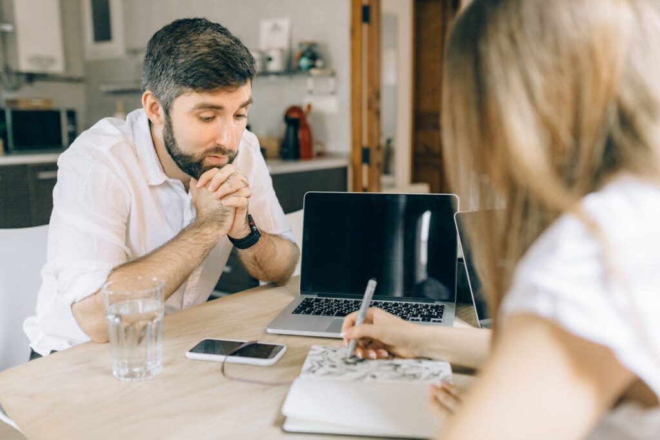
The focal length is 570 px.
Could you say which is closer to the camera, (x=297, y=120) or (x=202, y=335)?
(x=202, y=335)

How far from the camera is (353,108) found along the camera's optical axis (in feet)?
11.1

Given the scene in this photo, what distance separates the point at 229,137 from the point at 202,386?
0.72 meters

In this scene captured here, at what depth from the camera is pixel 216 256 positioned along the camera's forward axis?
1.58 meters

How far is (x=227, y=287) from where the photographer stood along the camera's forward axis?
11.1 ft

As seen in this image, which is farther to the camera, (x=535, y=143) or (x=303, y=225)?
(x=303, y=225)

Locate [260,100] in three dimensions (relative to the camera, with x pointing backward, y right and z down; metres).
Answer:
(-3.79, -0.47, -0.80)

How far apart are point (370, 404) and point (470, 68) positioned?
45 centimetres

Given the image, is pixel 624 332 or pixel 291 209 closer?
pixel 624 332

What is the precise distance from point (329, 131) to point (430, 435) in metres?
2.96

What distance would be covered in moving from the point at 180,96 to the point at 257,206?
16.8 inches

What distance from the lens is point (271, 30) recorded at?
359 cm

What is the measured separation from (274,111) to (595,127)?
3.32 m

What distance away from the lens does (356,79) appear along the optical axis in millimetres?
3348

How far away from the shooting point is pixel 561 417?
484 millimetres

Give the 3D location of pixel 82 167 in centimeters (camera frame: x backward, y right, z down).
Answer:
(-131, -57, -12)

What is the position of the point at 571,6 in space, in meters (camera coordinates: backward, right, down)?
(-0.52, 0.22, -0.20)

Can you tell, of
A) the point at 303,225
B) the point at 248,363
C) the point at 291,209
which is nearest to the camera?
the point at 248,363

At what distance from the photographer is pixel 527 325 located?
49 cm

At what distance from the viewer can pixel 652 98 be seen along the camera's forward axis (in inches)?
20.8

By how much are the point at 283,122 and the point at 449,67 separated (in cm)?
313

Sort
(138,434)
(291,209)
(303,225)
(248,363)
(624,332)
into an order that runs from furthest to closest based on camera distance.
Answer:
(291,209) > (303,225) > (248,363) > (138,434) > (624,332)

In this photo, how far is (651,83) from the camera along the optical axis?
527mm
